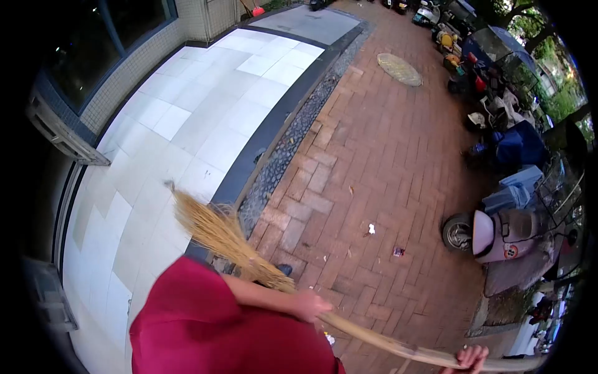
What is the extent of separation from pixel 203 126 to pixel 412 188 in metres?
1.73

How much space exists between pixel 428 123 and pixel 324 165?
4.495 ft

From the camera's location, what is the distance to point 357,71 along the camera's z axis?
1.82m

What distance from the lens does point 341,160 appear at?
1.44 metres

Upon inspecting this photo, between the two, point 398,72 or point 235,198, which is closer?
point 235,198

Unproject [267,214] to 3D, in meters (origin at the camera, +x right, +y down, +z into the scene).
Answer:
(-0.274, 0.184, 1.245)

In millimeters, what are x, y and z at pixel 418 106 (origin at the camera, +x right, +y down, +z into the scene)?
(1277, -931, 1810)

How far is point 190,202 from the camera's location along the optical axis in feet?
3.34

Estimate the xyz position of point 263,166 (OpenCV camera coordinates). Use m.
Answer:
(-0.317, -0.145, 1.320)

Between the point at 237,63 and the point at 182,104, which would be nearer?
the point at 182,104

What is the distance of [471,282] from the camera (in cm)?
119.8

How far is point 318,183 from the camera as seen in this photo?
1.36 meters

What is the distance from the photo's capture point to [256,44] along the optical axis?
5.257ft

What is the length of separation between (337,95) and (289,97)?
20.36 inches

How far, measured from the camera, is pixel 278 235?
4.050ft

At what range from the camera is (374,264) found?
4.108 ft

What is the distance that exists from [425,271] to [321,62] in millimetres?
2172

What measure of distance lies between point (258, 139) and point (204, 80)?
0.82 m

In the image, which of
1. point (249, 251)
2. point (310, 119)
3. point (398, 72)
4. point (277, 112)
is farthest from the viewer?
point (398, 72)

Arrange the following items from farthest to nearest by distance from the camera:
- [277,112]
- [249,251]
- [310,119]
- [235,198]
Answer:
[310,119] → [277,112] → [235,198] → [249,251]

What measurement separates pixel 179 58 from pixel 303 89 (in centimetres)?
155.9

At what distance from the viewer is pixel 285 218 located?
1.26 m

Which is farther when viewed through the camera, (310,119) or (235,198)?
(310,119)
